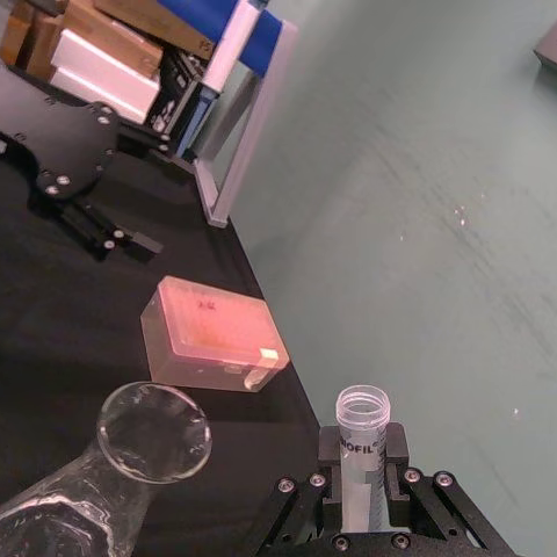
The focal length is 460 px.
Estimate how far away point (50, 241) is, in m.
0.426
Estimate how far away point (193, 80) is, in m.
1.429
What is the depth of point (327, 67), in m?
1.176
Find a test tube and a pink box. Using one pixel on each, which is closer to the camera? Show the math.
Test tube: at (363, 409), depth ≈ 15.0 cm
Pink box: at (211, 337), depth ≈ 38.8 cm
Compare the depths: 15.0 < 38.8
Answer: test tube
